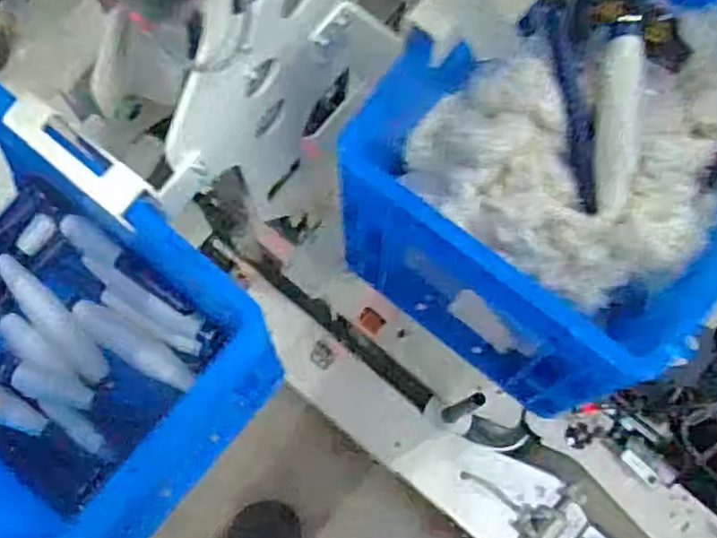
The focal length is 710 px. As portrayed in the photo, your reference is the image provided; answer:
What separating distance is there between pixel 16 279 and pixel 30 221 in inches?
2.57

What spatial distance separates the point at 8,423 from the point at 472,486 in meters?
0.683

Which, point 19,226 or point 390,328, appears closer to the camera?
point 19,226

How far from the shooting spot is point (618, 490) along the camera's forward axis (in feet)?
3.529

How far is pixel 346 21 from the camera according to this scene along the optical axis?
0.668 metres

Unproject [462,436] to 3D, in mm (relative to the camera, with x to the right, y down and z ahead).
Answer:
(157, 264, 1100)

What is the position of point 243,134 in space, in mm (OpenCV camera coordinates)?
(-107, -119, 654)

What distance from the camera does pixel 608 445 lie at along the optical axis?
108.0 centimetres

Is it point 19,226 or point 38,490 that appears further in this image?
point 19,226

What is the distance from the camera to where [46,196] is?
2.503 ft

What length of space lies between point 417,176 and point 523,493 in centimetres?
60.8

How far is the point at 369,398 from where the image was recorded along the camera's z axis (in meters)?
1.116

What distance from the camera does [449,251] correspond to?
1.921ft

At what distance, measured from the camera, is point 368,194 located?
591mm

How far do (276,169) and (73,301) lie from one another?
27.1 cm

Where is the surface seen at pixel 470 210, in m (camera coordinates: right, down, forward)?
(0.095, -0.048, 0.642)

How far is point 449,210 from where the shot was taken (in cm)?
64.5

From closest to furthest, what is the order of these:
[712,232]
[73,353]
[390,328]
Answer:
[712,232] → [73,353] → [390,328]

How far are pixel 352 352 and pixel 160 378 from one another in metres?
0.436

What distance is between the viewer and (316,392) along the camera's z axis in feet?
3.697

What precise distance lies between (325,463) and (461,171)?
2.556 ft

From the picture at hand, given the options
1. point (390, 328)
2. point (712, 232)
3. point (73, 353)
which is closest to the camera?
point (712, 232)

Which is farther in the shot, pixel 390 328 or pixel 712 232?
pixel 390 328
